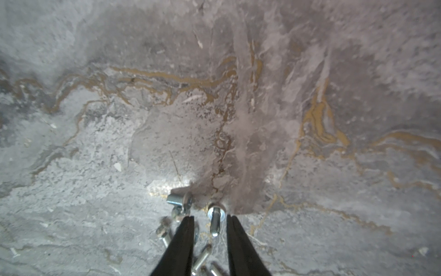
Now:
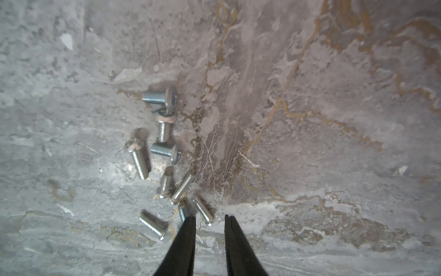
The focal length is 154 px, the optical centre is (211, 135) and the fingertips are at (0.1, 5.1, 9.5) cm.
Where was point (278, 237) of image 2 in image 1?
out of view
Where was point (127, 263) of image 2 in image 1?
out of view
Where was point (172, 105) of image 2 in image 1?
[188, 204]
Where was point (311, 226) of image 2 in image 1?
out of view
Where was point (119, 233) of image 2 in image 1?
out of view
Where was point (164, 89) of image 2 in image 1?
[182, 193]
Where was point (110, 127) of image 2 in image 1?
[145, 216]
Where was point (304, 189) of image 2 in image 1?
[315, 264]
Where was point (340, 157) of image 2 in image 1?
[346, 239]
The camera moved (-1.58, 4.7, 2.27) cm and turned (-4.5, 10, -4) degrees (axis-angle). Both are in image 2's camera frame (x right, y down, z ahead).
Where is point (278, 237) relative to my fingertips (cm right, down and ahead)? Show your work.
In image 1: out of view, so can't triangulate
Depth by eye: about 12.1 cm
Right of the camera: about 5.3 cm
Down from the camera: about 7.5 cm
From the fingertips = (right, down, depth) - fingertips = (5.3, 7.5, 12.1) - (0.1, 5.1, 9.5) = (5.2, 2.4, 2.6) cm
If I closed now, would that point be between the fingertips? no
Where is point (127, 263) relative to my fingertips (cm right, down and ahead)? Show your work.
In image 1: out of view, so can't triangulate
Depth by eye: about 12.7 cm
Right of the camera: about -6.9 cm
Down from the camera: about 9.8 cm
From the fingertips = (right, down, depth) - fingertips = (-6.9, 9.8, 12.7) - (0.1, 5.1, 9.5) = (-7.0, 4.7, 3.2) cm
If I closed now, would that point be between the fingertips? no
